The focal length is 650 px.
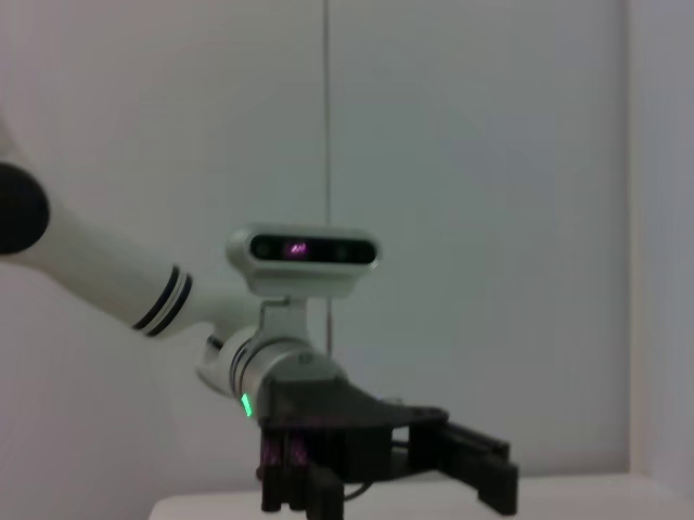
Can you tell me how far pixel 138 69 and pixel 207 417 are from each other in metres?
0.374

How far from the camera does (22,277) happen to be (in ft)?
2.231

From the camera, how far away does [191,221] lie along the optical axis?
70.1 cm

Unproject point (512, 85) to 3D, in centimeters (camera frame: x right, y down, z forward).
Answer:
(17.9, -20.1, 75.0)

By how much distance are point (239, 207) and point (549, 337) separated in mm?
386

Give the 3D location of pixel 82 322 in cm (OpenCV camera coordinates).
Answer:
(-28.2, 6.3, 68.9)

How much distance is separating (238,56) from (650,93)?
46.5 centimetres

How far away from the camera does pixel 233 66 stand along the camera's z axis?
69.9 centimetres

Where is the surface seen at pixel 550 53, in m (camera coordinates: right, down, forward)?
(0.224, -0.238, 0.756)

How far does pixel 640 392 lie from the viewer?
77.2 centimetres

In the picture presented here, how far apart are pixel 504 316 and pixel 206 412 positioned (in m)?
0.351

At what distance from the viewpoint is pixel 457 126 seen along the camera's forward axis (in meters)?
0.742

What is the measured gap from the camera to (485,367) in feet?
2.486

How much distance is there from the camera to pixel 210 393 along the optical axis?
712 millimetres

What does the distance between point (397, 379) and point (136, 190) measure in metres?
0.351

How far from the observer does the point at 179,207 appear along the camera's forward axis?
0.698 m

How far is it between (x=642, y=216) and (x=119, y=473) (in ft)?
2.130

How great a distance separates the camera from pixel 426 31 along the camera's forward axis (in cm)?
73.1
